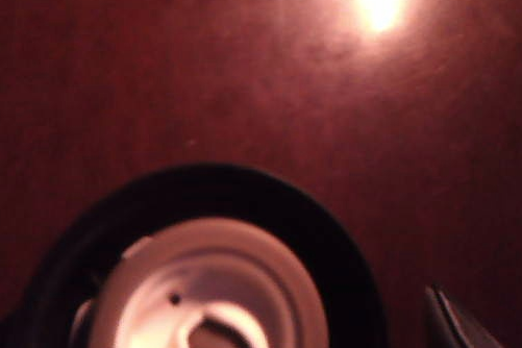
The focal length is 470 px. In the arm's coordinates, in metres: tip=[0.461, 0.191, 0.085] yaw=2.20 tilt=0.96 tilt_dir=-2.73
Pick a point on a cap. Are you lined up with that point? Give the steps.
Cap: at (210, 277)
Spot straight below the gripper: (244, 292)
Gap right in the image ≈ -0.008 m
Gap up in the image ≈ 0.002 m
Image right, in the arm's axes = (cos(yaw), sin(yaw)) = (cos(2.20), sin(2.20)) = (-0.589, 0.808)
Image up, in the arm's axes = (-sin(yaw), cos(yaw)) = (-0.808, -0.589)
Move = gap right · image right + gap up · image up = -0.008 · (-0.589, 0.808) + 0.002 · (-0.808, -0.589) = (0.003, -0.008) m
New position = tip + move = (0.461, 0.191) + (0.003, -0.008) = (0.464, 0.183) m
Distance to move = √(0.003² + (-0.008)²) = 0.009 m
Lined up (within 0.02 m)? 0.009 < 0.02, so yes
